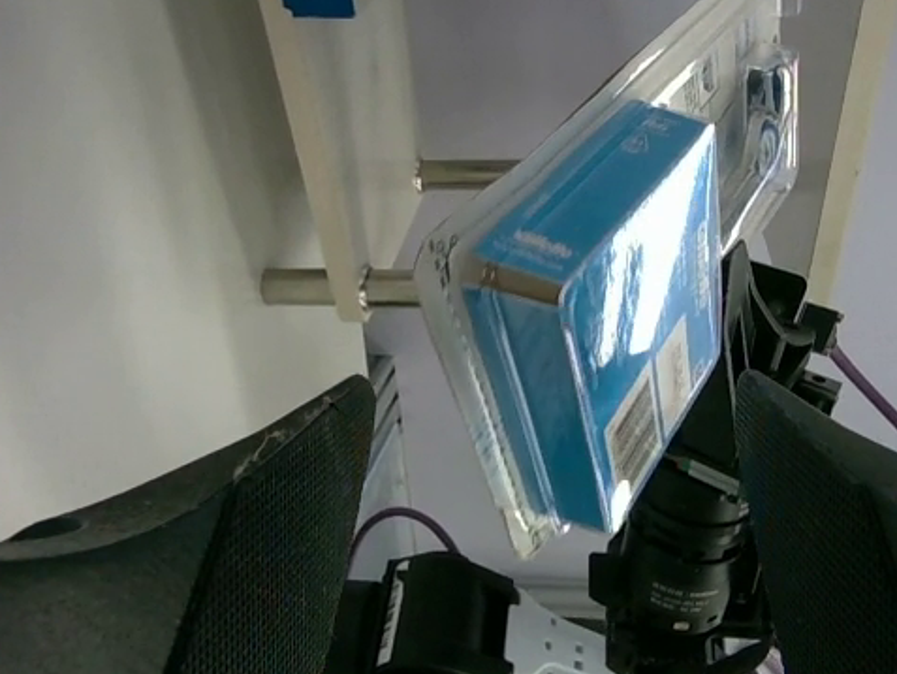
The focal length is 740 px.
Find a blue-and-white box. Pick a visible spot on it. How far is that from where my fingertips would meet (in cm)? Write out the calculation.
Where the fingertips would meet: at (546, 387), depth: about 14.9 cm
Blue-and-white box: at (591, 281), depth: about 13.9 cm
Ahead = object depth - fingertip depth = 13.9 - 14.9 = -1.0 cm
Right of the fingertips: about 0.9 cm
Down from the fingertips: about -2.1 cm
Straight-line distance = sqrt(ahead^2 + right^2 + down^2) = sqrt((-1.0)^2 + 0.9^2 + (-2.1)^2) = 2.5 cm
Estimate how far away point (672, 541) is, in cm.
31.9
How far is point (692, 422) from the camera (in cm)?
26.3
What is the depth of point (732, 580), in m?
0.334
